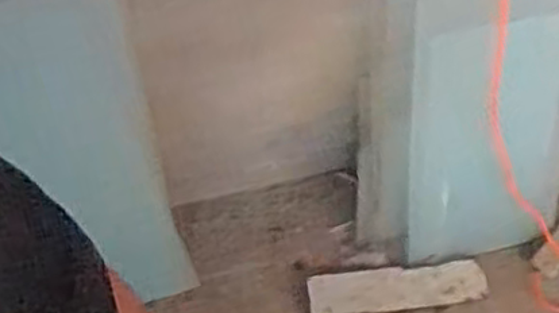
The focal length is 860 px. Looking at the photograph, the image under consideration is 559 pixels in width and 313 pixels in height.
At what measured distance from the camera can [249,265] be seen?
1.704 meters

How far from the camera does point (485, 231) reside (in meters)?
1.631

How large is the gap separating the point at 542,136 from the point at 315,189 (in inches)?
19.21

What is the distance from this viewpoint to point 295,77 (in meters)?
1.414

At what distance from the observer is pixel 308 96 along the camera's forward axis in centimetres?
146.9

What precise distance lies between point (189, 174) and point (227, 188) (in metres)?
0.103

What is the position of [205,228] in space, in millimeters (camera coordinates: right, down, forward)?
(-145, 142, 1723)

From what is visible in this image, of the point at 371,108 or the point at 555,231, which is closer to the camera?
the point at 371,108

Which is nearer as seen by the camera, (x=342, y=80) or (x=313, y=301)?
(x=342, y=80)

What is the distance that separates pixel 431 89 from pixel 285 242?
0.485 m

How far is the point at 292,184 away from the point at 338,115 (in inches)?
10.08

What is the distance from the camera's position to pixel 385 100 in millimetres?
1428

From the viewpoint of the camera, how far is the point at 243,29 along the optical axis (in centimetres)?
128.2

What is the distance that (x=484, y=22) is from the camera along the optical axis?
130.0cm

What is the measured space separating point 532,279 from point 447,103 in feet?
1.479

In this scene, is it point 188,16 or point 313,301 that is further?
point 313,301

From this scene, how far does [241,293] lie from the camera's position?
1.681m

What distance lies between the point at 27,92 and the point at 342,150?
0.740 meters

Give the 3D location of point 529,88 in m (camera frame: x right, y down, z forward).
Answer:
(0.416, -0.113, 1.410)

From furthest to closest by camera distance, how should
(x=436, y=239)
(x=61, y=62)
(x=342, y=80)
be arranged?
(x=436, y=239) → (x=342, y=80) → (x=61, y=62)

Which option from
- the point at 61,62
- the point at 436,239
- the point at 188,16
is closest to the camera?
the point at 61,62

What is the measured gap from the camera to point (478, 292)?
1.653 m

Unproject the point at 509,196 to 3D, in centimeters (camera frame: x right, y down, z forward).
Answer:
(42.3, 7.4, 157.1)
